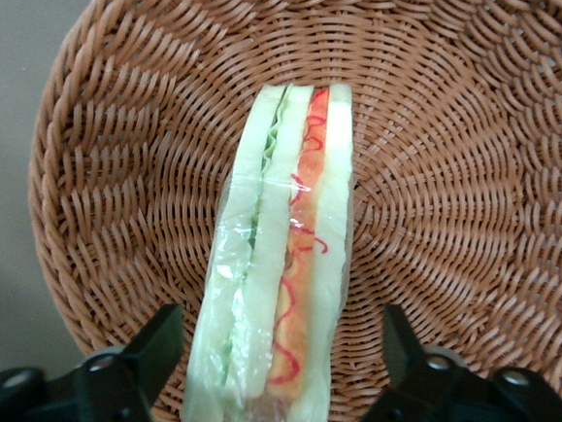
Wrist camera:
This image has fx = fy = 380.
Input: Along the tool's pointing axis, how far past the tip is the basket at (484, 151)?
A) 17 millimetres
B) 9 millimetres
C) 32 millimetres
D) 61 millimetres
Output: D
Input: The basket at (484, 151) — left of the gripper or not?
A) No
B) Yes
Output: A
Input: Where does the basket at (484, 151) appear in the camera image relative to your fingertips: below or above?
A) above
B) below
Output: A
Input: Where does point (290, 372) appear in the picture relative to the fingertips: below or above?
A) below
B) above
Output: A
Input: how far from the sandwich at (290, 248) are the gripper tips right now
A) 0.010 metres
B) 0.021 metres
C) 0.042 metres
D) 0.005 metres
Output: C
